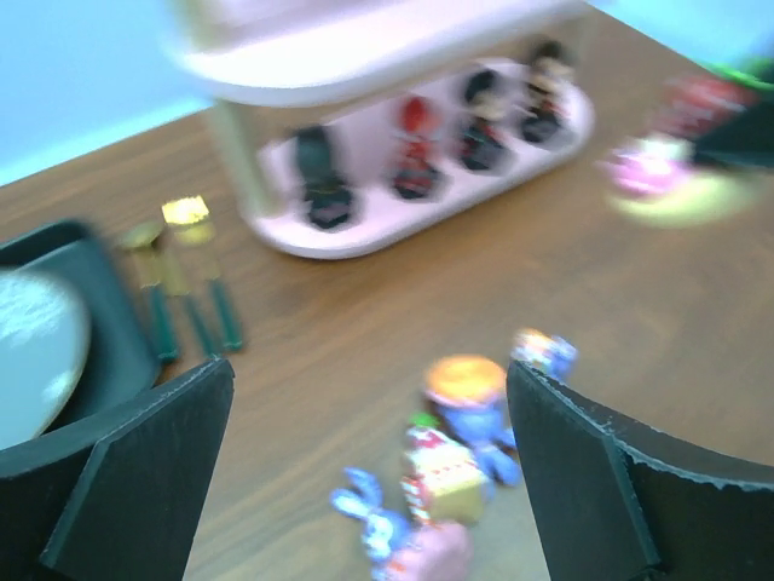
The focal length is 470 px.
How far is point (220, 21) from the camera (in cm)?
30.6
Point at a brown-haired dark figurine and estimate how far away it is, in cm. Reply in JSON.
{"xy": [549, 63], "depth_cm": 43.4}
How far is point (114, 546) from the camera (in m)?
0.084
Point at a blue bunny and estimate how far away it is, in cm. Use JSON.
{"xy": [388, 531], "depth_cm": 29.2}
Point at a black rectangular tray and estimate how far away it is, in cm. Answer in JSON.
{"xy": [65, 248], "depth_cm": 47.9}
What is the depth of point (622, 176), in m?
0.229
